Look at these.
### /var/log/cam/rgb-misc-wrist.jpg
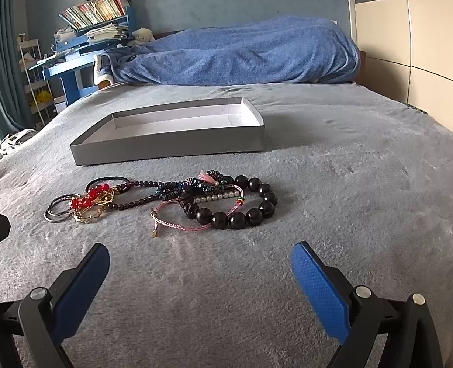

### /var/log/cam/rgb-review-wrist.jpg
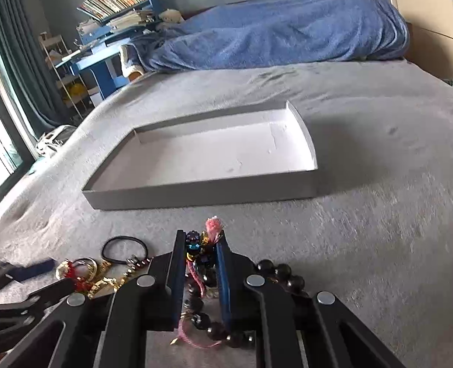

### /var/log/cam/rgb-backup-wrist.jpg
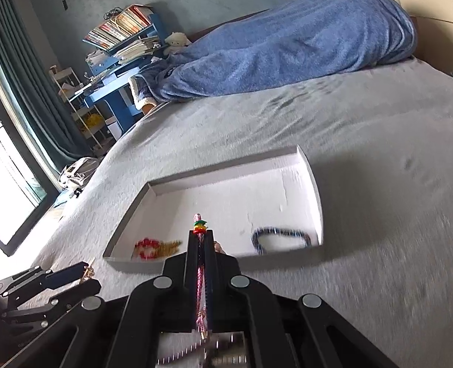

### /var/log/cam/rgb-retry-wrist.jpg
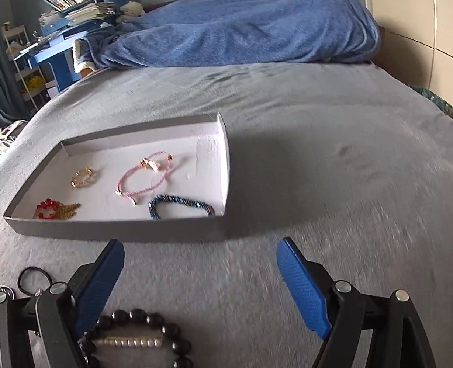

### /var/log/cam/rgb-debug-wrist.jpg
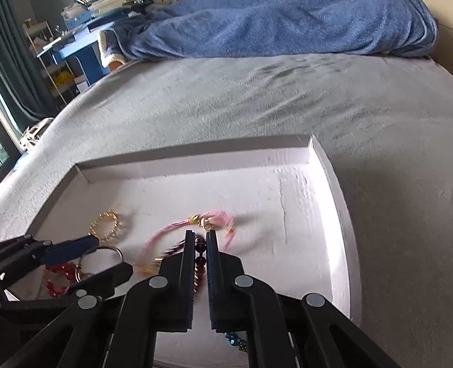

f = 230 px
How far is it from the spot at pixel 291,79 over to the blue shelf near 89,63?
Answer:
177.1 centimetres
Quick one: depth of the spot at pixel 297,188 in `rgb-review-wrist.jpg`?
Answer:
22.1 centimetres
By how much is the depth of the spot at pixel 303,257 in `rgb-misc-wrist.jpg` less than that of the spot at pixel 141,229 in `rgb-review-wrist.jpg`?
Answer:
13.9 centimetres
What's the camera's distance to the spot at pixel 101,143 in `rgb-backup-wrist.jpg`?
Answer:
203.5 centimetres
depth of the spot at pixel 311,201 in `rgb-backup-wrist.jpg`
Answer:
28.6 centimetres
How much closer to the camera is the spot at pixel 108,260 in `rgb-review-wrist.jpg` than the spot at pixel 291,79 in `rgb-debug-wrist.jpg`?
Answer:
20.3 centimetres
